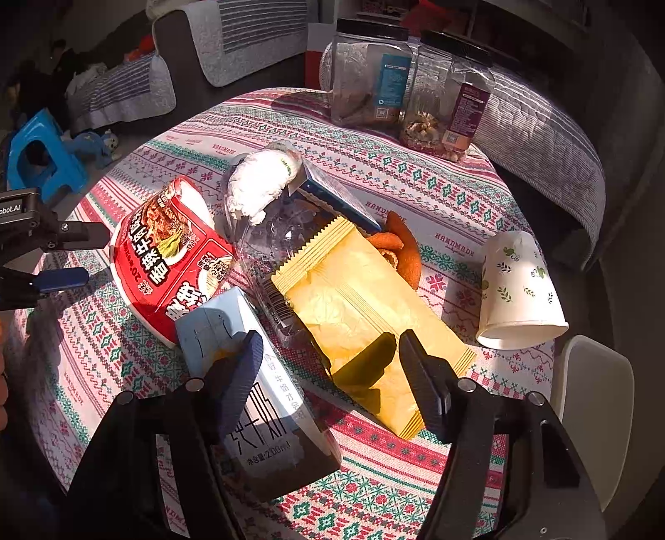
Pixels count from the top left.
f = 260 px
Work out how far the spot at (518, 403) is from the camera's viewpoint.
2.4 inches
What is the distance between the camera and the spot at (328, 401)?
5.7 inches
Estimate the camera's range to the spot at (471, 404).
2.5 inches
